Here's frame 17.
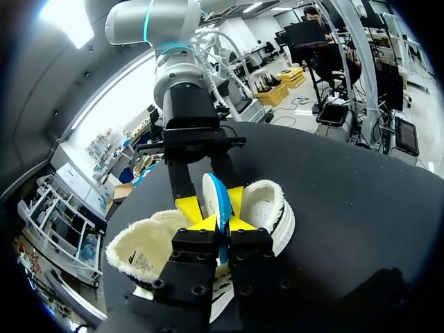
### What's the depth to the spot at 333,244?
0.10 m

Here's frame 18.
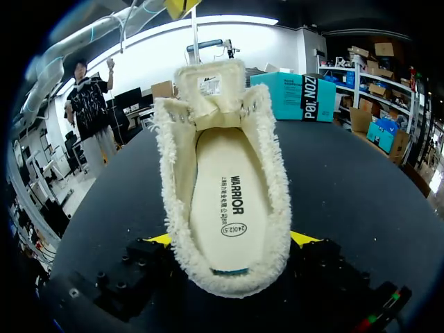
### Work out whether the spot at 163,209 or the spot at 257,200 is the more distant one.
The spot at 163,209

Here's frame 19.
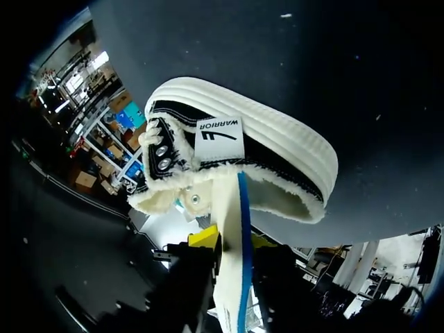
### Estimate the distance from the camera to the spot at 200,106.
0.11 m

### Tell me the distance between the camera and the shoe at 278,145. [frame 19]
0.09 m

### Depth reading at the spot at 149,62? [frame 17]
3.34 m

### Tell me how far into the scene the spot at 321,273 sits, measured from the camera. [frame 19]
1.68 m

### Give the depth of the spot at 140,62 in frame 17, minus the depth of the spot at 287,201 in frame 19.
2.98 m

